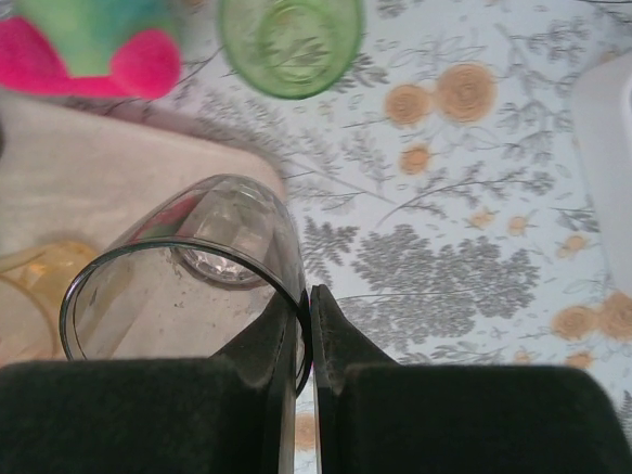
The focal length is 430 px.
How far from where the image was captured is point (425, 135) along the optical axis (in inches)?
11.86

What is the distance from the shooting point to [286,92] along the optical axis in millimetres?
223

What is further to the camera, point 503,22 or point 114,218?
point 114,218

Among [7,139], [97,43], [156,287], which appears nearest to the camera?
[156,287]

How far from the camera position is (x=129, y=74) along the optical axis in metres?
0.226

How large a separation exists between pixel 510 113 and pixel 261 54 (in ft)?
0.577

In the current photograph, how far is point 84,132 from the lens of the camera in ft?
0.987

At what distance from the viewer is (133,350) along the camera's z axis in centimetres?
14.9

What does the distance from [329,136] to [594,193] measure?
19.5 cm

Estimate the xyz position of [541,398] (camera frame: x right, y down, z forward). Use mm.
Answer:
(18, 13, 33)

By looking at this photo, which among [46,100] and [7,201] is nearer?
[46,100]

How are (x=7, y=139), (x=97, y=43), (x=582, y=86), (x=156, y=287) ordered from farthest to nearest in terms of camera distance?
(x=7, y=139), (x=582, y=86), (x=97, y=43), (x=156, y=287)

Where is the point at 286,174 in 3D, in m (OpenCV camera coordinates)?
(-0.021, -0.046, 0.310)

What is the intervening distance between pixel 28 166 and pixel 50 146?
2.4 cm

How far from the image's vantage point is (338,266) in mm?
331

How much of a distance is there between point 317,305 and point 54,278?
219mm

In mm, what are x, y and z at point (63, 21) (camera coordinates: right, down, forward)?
(-137, -117, 227)

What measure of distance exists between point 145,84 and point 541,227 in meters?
0.287

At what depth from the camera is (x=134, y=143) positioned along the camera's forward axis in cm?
30.2

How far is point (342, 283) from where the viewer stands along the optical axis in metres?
0.335

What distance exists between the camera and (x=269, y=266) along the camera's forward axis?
4.94 inches

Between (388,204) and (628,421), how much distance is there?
0.946 ft

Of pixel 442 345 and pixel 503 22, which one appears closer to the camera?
pixel 503 22
